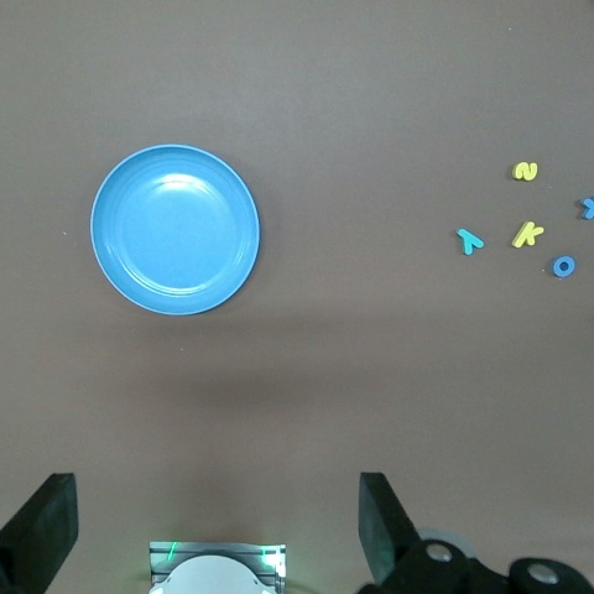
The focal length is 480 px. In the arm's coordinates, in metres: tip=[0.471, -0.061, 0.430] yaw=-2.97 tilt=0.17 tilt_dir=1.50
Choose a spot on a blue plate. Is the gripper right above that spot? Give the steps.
Blue plate: at (173, 225)
Where the gripper would land: (256, 263)
Offset right in the picture: about -0.097 m
Offset up in the picture: about 0.047 m
Picture right, in the arm's axes = (cos(yaw), sin(yaw)) = (cos(-2.97), sin(-2.97)) = (-0.985, -0.171)
Picture up, in the arm's axes = (-sin(yaw), cos(yaw)) = (0.171, -0.985)
Move = offset right * picture right + offset up * picture up = -0.097 * (-0.985, -0.171) + 0.047 * (0.171, -0.985) = (0.104, -0.030) m
Goal = tip + move = (0.471, -0.061) + (0.104, -0.030) = (0.575, -0.091) m
Length of the move = sqrt(0.104^2 + (-0.030)^2) = 0.108 m
Lined up (within 0.02 m)? 0.108 >= 0.02, so no
